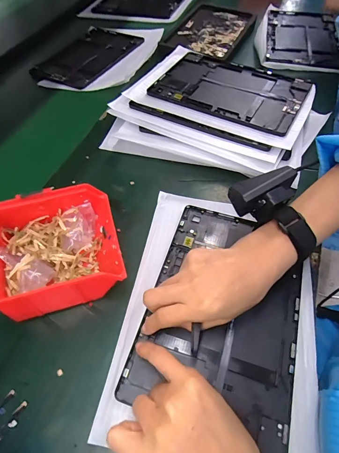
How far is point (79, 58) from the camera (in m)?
0.65
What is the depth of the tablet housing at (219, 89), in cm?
48.5
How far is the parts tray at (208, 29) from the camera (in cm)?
66.7
